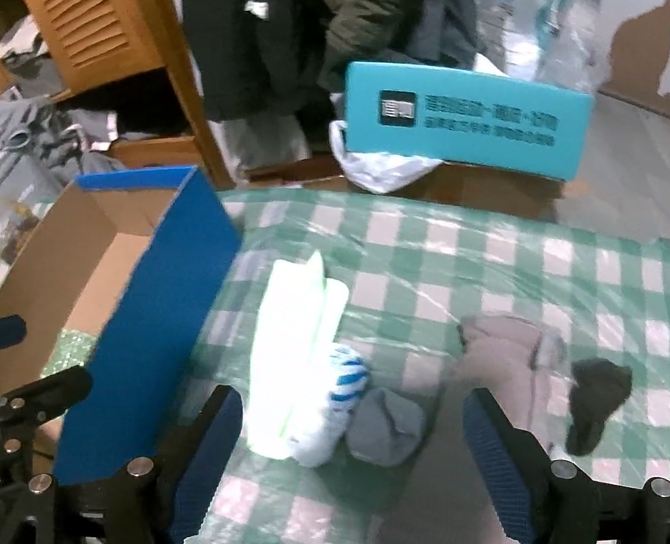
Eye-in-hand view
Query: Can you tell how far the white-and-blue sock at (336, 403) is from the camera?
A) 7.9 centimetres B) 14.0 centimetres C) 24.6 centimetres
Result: C) 24.6 centimetres
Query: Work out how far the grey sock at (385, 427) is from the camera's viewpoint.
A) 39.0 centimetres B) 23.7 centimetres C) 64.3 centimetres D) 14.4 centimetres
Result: B) 23.7 centimetres
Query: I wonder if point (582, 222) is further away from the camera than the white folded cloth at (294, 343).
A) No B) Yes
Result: B) Yes
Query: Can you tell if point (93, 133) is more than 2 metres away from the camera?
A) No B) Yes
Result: A) No
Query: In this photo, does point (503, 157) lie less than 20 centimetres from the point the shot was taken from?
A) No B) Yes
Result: A) No
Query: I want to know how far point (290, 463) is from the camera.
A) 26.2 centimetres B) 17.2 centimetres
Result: A) 26.2 centimetres
